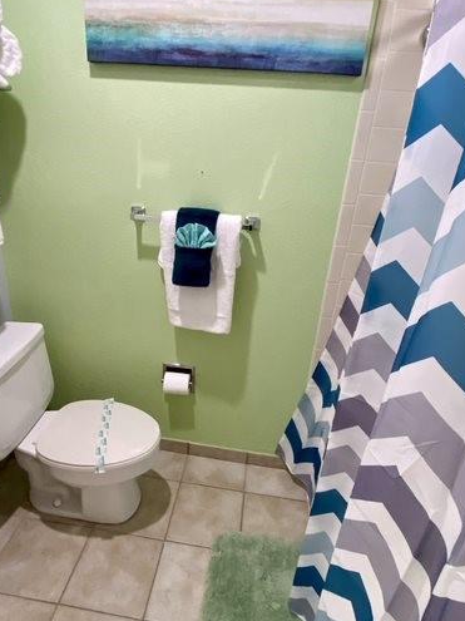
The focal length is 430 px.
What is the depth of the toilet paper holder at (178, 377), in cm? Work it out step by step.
Edges: (161, 379), (194, 379)
True span ≈ 14.1 cm
Span in the image = 194 − 161 = 33 px
Depth = focal length × true span ÷ span in the image = 430 × 14.1 ÷ 33 = 183.7 cm
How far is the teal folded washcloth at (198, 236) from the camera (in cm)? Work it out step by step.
Edges: (175, 235), (215, 237)
True span ≈ 14.3 cm
Span in the image = √((215 − 175)² + (237 − 235)²) = 40 px
Depth = focal length × true span ÷ span in the image = 430 × 14.3 ÷ 40 = 153.7 cm
